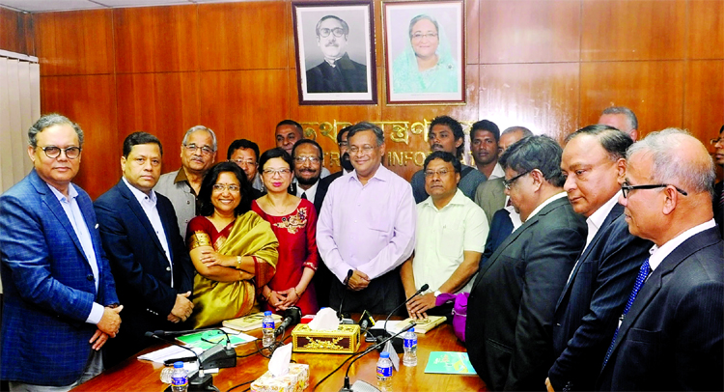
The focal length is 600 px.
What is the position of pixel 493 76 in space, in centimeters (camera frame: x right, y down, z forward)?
(112, -101, 511)

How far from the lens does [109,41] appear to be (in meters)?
5.54

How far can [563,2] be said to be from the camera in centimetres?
492

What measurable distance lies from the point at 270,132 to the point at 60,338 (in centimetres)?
309

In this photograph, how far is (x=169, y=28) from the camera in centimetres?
544

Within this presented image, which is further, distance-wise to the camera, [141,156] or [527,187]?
[141,156]

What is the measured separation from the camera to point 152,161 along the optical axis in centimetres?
319

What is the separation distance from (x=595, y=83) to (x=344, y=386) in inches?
152

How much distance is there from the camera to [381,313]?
3662 millimetres

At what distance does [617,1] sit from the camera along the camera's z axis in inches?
191

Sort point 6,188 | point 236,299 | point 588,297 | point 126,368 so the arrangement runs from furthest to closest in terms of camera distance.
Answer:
point 6,188, point 236,299, point 126,368, point 588,297

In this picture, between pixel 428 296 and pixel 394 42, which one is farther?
pixel 394 42

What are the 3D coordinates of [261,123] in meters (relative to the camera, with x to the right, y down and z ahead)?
(-0.91, -0.66, 5.45)

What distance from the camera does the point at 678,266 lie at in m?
1.62

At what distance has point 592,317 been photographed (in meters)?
1.94

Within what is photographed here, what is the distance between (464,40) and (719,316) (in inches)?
154

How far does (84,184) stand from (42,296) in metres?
3.49

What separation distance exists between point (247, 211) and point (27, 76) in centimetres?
326

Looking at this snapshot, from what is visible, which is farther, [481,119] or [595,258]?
[481,119]

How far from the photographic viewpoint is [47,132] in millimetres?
2697

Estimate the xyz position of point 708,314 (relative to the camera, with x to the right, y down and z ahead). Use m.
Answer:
(0.87, 0.30, 1.51)

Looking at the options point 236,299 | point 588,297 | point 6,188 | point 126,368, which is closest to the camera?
point 588,297

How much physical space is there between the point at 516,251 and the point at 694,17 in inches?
145
